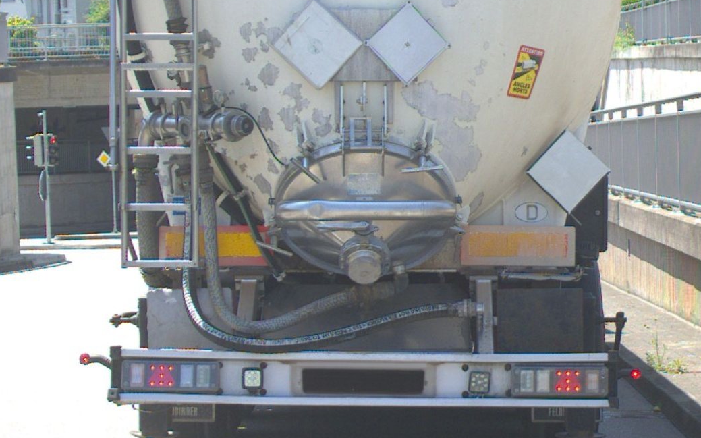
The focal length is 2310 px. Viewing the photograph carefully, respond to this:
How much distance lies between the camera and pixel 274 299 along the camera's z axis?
1114cm

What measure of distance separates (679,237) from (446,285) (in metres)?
13.3

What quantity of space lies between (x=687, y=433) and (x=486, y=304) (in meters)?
4.12

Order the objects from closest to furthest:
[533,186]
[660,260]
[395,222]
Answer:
[395,222]
[533,186]
[660,260]

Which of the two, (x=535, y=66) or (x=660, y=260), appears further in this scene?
(x=660, y=260)

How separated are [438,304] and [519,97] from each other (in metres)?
1.16

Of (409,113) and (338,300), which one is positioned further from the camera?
(338,300)

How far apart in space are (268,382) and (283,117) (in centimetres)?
120

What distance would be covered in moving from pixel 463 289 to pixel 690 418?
2.99 meters

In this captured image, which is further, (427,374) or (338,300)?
(338,300)

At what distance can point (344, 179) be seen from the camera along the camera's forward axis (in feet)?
34.3

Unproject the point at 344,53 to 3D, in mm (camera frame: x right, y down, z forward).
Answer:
(-28, -736, 10386)

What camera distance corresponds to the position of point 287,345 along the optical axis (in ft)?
36.0

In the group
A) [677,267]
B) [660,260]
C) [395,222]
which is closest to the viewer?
[395,222]

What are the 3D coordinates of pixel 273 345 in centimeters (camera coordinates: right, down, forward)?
(-37, 61, 1114)

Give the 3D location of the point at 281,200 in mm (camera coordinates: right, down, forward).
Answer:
(-325, -83, 10846)

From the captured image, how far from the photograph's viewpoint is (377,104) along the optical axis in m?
10.4

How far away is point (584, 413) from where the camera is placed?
10.4 meters

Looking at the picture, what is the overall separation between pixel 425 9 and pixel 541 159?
1115 mm

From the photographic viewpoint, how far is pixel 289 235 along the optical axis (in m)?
10.9

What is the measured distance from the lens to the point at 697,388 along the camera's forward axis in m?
16.4

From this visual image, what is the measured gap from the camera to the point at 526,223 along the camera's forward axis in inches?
441

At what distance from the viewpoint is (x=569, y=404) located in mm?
10439
